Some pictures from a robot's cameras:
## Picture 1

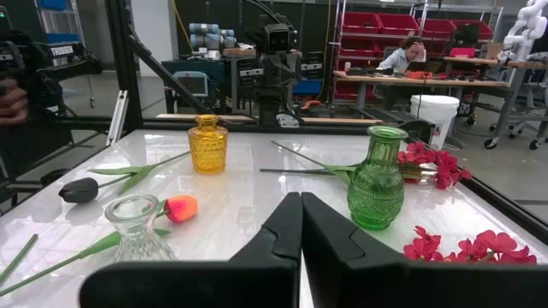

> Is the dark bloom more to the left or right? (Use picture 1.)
left
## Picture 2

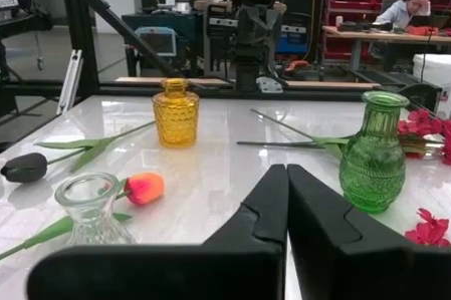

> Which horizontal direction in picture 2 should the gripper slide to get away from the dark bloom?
right
